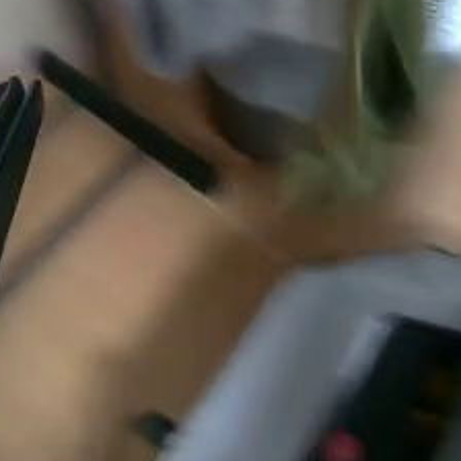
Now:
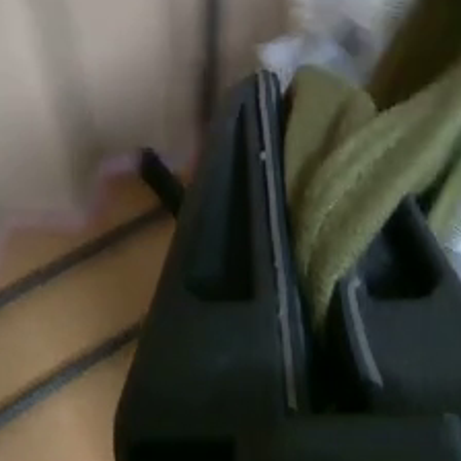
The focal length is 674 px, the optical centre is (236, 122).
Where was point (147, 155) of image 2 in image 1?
[35, 51]
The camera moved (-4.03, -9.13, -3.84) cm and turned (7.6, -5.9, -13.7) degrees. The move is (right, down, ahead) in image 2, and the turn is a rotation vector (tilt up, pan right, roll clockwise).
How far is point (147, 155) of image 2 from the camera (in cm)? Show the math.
In image 1: (35, 51)
Lens distortion: small
Corrected for the turn = (35, 51) rotated by (-7.6, 5.9, 13.7) degrees = (121, 105)
Parallax in y = 105 − 155 = -50 px
Pixels from centre = 105 − 122 = -17 px
Depth = (focal length × move down − pixels from centre × move ahead) ÷ parallax = (674 × (-9.13) − (-17) × (-3.84)) ÷ (-50) = (-6153.62 − 65.28) ÷ (-50) = -6218.9 ÷ (-50) = 124.4 cm
